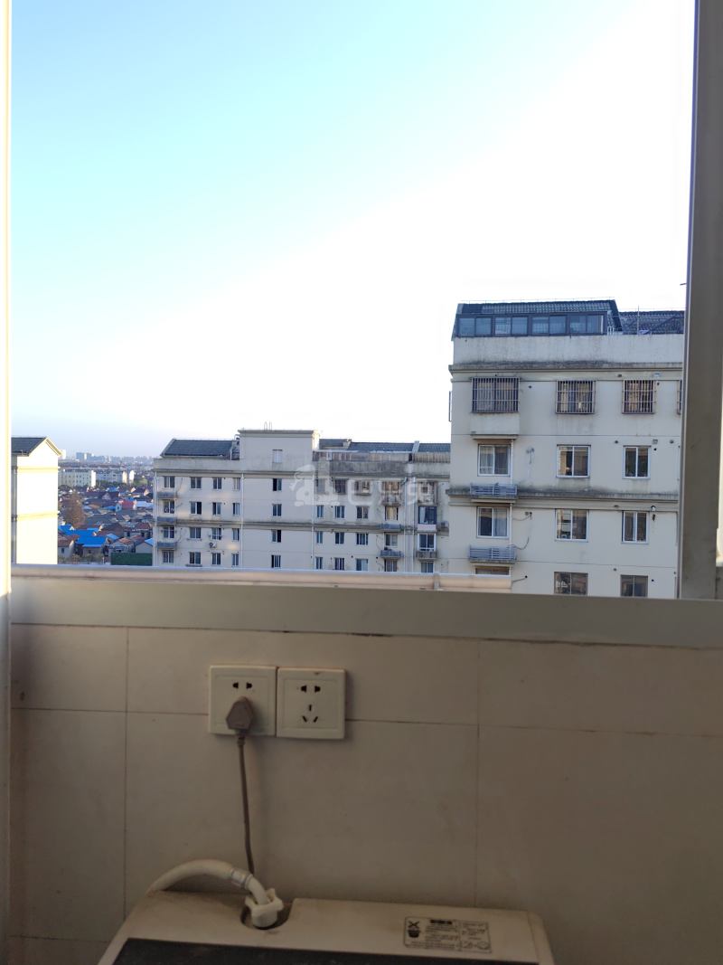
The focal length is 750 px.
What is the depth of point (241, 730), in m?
0.92
